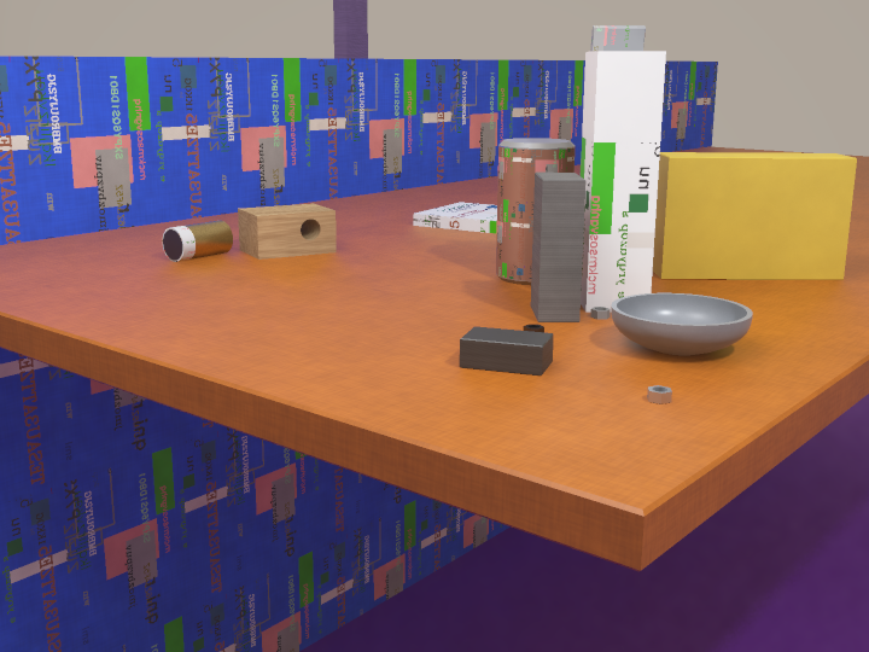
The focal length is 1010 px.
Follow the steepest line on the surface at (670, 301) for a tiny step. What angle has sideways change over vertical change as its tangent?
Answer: About 9 deg
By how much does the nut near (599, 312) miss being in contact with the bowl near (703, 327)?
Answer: About 0.04 metres
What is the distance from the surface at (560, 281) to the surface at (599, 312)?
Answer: About 0.04 metres
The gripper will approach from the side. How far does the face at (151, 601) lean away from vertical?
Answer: About 0 deg
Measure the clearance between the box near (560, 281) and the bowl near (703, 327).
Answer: About 0.04 metres
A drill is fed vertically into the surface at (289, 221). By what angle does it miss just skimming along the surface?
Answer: About 0 deg
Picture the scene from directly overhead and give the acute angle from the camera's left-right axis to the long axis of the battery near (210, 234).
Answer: About 52 deg
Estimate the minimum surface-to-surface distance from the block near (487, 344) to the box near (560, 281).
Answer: About 0.10 metres
